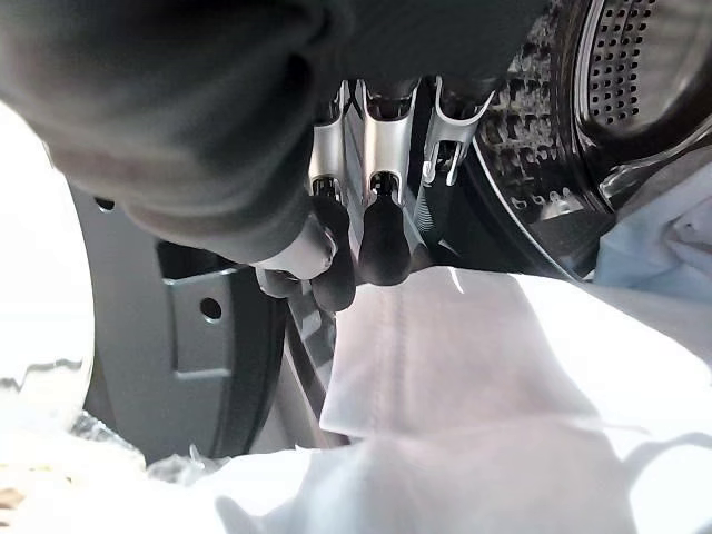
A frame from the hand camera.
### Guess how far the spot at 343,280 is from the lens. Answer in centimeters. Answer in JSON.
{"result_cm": 13.1}

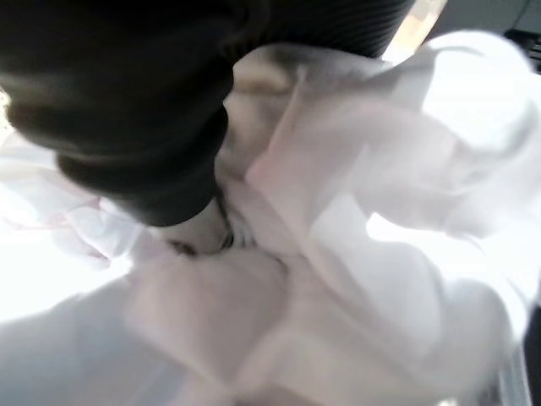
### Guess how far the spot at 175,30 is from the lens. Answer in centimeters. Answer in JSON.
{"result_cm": 6.3}

